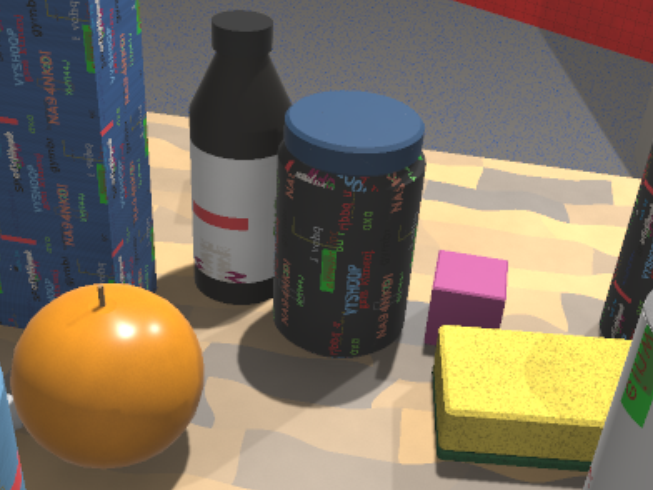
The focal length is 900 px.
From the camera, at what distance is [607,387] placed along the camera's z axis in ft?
1.362

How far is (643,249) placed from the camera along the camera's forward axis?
44.9 cm

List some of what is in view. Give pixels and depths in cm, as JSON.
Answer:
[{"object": "cube", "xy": [467, 292], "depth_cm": 46.2}, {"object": "bottle", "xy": [237, 160], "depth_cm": 45.6}, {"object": "jar", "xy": [347, 220], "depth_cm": 41.8}]

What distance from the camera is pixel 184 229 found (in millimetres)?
568

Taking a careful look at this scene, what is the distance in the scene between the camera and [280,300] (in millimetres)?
466

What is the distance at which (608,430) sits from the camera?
12.76 inches

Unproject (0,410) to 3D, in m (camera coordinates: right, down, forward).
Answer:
(-0.097, 0.049, 0.267)

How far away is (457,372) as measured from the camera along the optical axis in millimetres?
418

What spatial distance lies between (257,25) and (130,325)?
16.4 centimetres

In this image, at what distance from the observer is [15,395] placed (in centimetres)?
37.0

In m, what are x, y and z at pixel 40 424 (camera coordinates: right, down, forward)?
(-0.115, 0.072, 0.362)

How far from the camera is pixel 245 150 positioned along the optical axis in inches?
17.86
